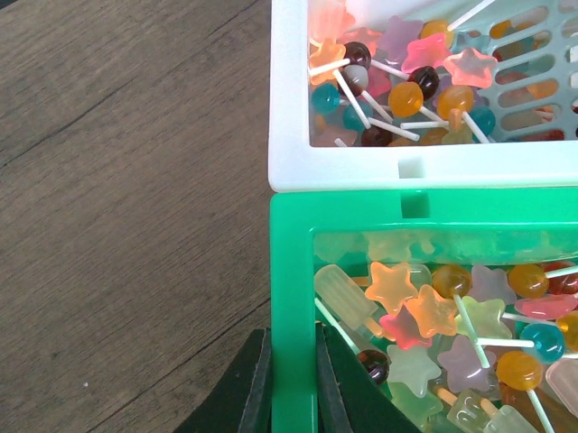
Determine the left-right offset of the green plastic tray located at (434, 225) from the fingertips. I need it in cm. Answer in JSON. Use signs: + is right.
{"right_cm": 3.3}
